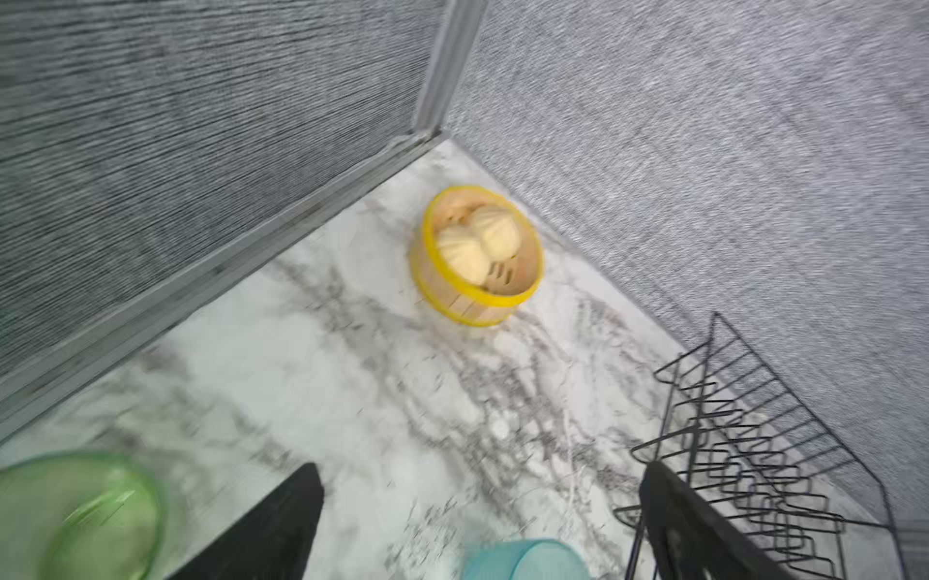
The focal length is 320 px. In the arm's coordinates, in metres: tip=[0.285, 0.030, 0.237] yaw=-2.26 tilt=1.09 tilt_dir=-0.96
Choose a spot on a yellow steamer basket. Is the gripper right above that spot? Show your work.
Yellow steamer basket: at (472, 305)
Where the gripper would land: (350, 506)
Error right in the picture ≈ 0.092 m
Error up in the picture ≈ 0.181 m
Picture right, in the arm's axes = (cos(yaw), sin(yaw)) = (cos(-2.26), sin(-2.26)) = (-0.636, -0.772)
Picture up, in the arm's axes = (-sin(yaw), cos(yaw)) = (0.772, -0.636)
Move = error right · picture right + error up · picture up = 0.092 · (-0.636, -0.772) + 0.181 · (0.772, -0.636) = (0.081, -0.186) m
New position = tip + move = (0.285, 0.030) + (0.081, -0.186) = (0.366, -0.156) m
Distance to move = √(0.081² + (-0.186)²) = 0.203 m
Lined up (within 0.02 m)? 0.203 ≥ 0.02, so no
